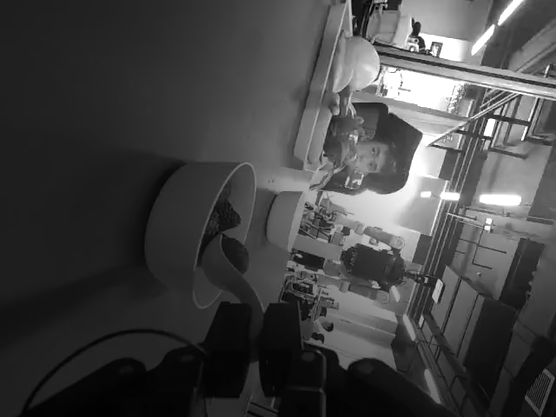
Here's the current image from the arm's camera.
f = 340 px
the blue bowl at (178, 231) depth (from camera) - 0.7 ft
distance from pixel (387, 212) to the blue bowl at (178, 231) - 22.2 ft
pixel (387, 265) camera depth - 7.9 ft
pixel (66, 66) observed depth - 0.5 ft
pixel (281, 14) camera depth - 1.3 ft
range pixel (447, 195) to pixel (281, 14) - 22.1 ft
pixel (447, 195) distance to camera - 20.8 ft
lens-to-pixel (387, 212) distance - 21.7 ft
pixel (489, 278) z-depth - 18.7 ft
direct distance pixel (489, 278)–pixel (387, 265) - 14.4 ft
